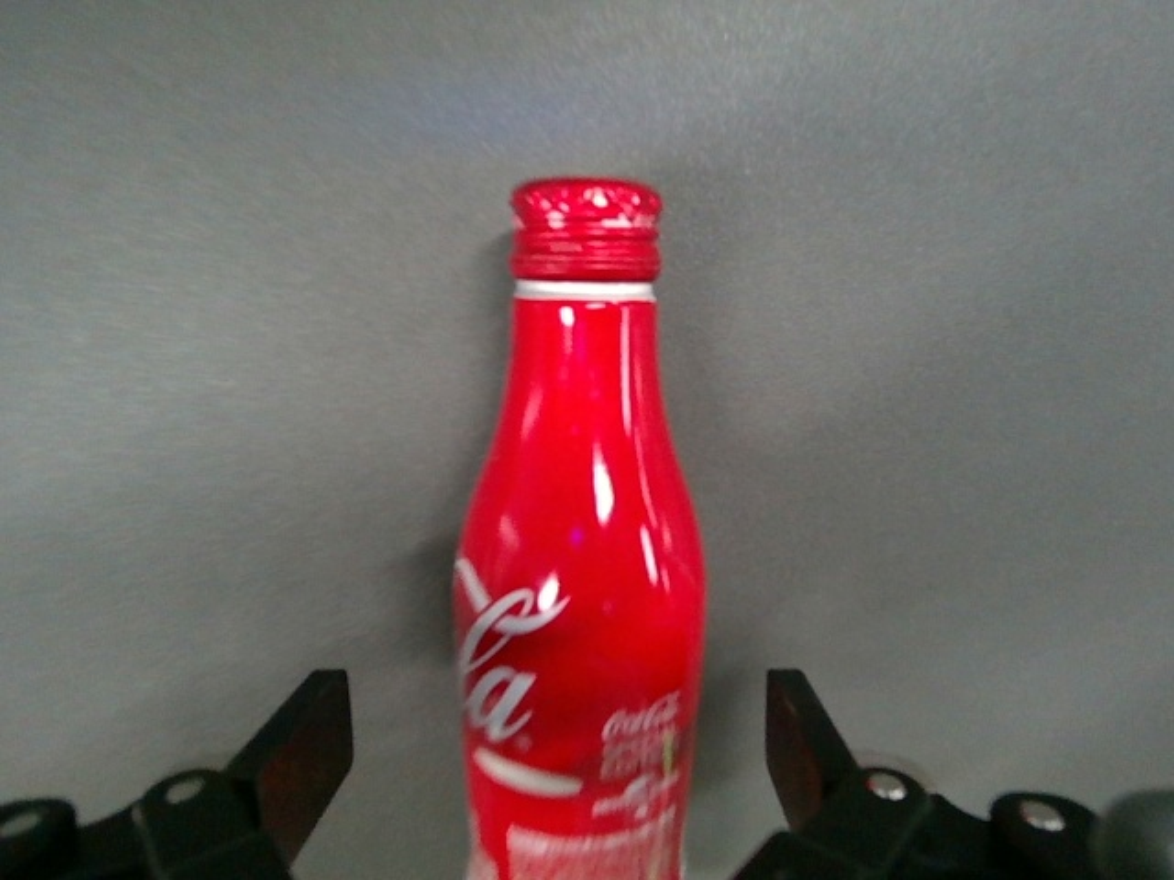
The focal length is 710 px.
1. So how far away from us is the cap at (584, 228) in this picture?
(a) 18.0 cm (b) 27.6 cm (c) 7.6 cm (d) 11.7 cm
(d)
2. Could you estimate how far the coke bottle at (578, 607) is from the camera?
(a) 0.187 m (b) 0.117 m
(b)
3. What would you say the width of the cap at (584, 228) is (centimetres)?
1.7 cm
